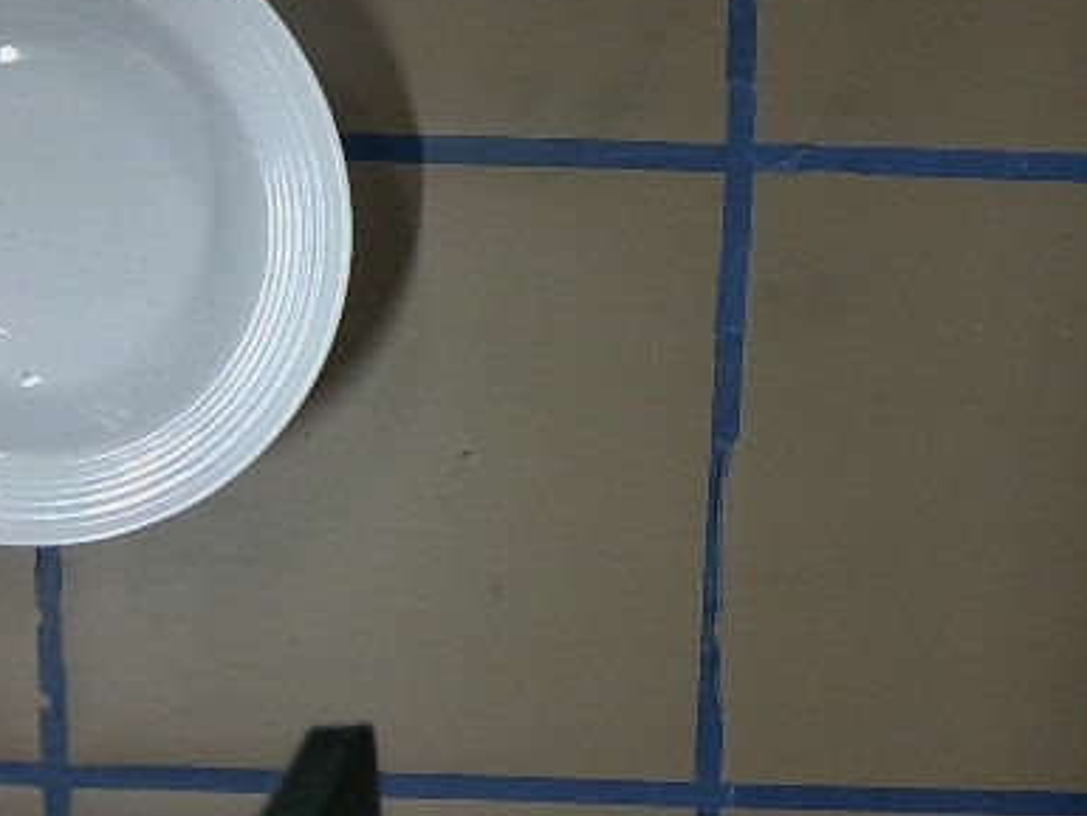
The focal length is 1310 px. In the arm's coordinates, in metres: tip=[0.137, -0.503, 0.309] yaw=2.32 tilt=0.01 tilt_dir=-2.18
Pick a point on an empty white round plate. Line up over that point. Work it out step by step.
Empty white round plate: at (32, 201)
Going straight down, the gripper lands at: (711, 366)
Error right in the picture ≈ -0.234 m
Error up in the picture ≈ 0.062 m
Picture right, in the arm's axes = (cos(yaw), sin(yaw)) = (cos(2.32), sin(2.32)) = (-0.681, 0.732)
Picture up, in the arm's axes = (-sin(yaw), cos(yaw)) = (-0.732, -0.681)
Move = error right × picture right + error up × picture up = -0.234 × (-0.681, 0.732) + 0.062 × (-0.732, -0.681) = (0.114, -0.214) m
Goal = tip + move = (0.137, -0.503) + (0.114, -0.214) = (0.251, -0.717) m
Distance to move = √(0.114² + (-0.214)²) = 0.242 m
Already lined up (within 0.02 m)? 0.242 ≥ 0.02, so no
